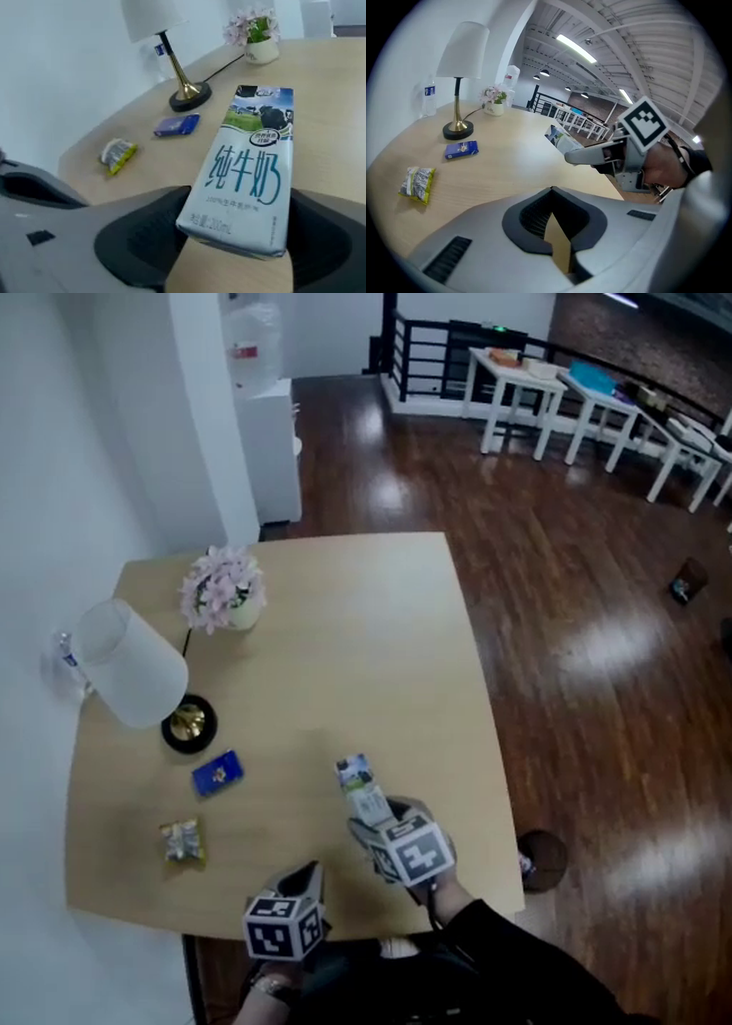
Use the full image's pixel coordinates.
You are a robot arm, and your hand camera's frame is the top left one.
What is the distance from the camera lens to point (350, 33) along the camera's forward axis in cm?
167.4

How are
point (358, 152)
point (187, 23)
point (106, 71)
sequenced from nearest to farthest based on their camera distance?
point (358, 152), point (106, 71), point (187, 23)

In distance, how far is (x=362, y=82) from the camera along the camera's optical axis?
8.22 inches

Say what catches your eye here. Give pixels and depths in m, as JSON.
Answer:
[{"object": "blue-and-white milk carton", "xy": [245, 164], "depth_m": 0.086}]

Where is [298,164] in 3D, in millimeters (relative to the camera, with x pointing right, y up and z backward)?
(153, -32, -201)

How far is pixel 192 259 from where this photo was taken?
7.80 inches

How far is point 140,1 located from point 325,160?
1.475 ft

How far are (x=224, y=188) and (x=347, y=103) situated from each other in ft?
1.014

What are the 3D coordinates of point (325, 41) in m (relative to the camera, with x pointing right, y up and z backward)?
(0.499, 0.368, -0.390)

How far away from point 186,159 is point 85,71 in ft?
1.826

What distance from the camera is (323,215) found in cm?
5.2

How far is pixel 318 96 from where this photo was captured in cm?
25.5

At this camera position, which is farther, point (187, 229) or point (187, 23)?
point (187, 23)

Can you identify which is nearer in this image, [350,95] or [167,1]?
[350,95]

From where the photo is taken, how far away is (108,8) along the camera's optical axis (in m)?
0.549

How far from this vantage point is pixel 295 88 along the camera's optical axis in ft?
1.004

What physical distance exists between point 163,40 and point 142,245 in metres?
0.427

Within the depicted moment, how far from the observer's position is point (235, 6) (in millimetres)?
828
